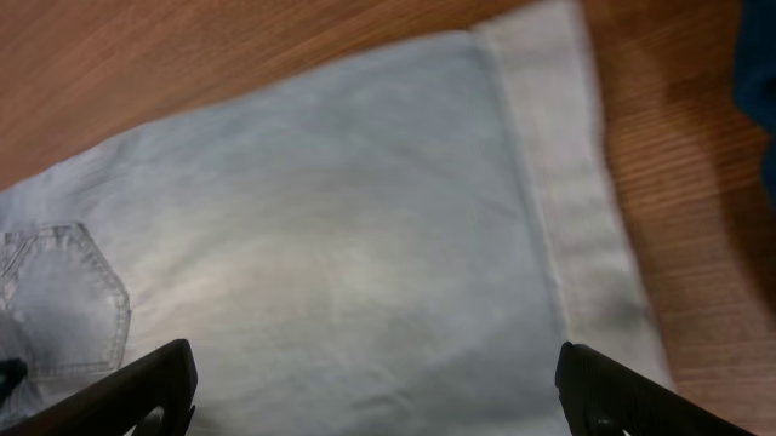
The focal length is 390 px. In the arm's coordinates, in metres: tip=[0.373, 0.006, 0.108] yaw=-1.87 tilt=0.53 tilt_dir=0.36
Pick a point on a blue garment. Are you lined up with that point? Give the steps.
Blue garment: pixel (755, 50)
Going straight down, the gripper lands at: (462, 279)
Offset right in the picture ≈ 0.107 m
Offset up in the picture ≈ 0.094 m
Picture right, in the arm's axes = (cos(yaw), sin(yaw)) = (cos(-1.87), sin(-1.87)) = (-0.295, -0.956)
Picture up, in the arm's axes = (-sin(yaw), cos(yaw)) = (0.956, -0.295)
Move = offset right * picture right + offset up * picture up = 0.107 * (-0.295, -0.956) + 0.094 * (0.956, -0.295) = (0.058, -0.130) m
Goal = tip + move = (0.373, 0.006) + (0.058, -0.130) = (0.431, -0.124) m
Distance to move = sqrt(0.058^2 + (-0.130)^2) = 0.142 m
Lined up (within 0.02 m)? 0.142 >= 0.02, so no
